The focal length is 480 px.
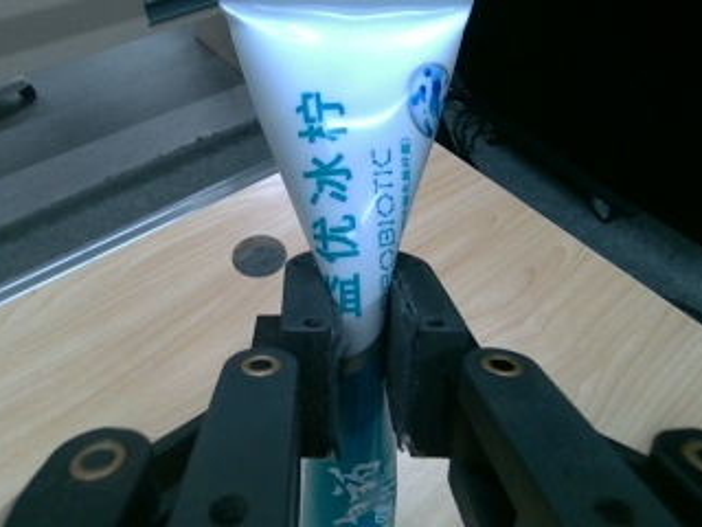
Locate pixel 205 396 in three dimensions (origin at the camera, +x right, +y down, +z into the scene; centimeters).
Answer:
(-10.7, 9.8, 34.1)

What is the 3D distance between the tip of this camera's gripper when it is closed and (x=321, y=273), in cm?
2.4

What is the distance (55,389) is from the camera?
1.096 ft

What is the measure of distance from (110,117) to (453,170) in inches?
57.28

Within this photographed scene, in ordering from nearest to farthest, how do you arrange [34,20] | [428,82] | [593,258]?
[428,82] < [593,258] < [34,20]

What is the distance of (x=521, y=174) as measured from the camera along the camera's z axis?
1.598 metres

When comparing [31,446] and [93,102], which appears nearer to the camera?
[31,446]

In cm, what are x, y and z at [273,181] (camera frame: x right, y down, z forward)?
(-8.2, -8.6, 49.3)

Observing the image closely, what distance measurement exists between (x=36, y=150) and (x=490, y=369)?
5.751 feet

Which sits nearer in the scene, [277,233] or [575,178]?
[277,233]

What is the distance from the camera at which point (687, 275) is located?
4.382ft

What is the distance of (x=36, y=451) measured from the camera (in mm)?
306

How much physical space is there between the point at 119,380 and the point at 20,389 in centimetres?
7.3

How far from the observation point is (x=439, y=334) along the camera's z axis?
78 millimetres

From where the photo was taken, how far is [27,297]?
38.1 centimetres

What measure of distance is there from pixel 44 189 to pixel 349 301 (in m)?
1.550

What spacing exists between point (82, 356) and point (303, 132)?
1.162ft

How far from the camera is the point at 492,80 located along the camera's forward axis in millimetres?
1504

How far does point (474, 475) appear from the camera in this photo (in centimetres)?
7.3

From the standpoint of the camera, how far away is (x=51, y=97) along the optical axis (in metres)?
1.625

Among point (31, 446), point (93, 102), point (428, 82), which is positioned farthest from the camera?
point (93, 102)

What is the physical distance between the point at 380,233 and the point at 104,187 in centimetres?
149.7

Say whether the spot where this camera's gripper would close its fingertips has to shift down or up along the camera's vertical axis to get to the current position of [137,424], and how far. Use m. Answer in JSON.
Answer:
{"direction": "down", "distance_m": 0.107}

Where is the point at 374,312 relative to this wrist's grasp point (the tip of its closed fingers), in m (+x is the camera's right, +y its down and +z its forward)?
(0.006, 0.002, -0.020)

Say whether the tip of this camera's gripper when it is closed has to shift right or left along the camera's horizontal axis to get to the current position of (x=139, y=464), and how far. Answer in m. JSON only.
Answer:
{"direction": "left", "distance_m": 0.023}

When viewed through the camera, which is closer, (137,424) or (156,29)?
(137,424)

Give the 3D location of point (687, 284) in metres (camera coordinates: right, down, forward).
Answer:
(0.871, 0.054, 1.319)
